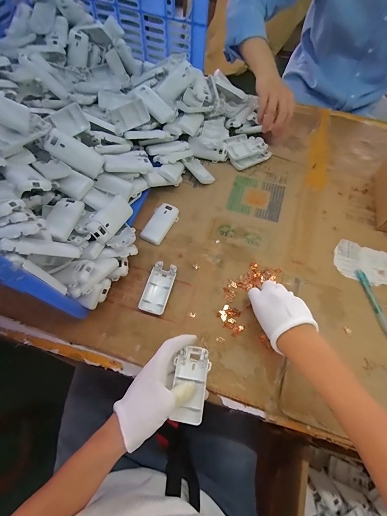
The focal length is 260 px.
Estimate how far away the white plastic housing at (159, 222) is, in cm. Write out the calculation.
Endpoints: (172, 205), (148, 241)
Actual span ≈ 9.0 cm
Apparent span = √((172 - 148)² + (241 - 205)²) = 43 px
Depth = focal length × actual span / apparent span = 260 × 9.0 / 43 = 54.4 cm
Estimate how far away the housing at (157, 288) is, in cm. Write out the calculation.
Endpoints: (162, 261), (145, 312)
Actual span ≈ 9.9 cm
Apparent span = √((162 - 145)² + (312 - 261)²) = 54 px
Depth = focal length × actual span / apparent span = 260 × 9.9 / 54 = 47.7 cm
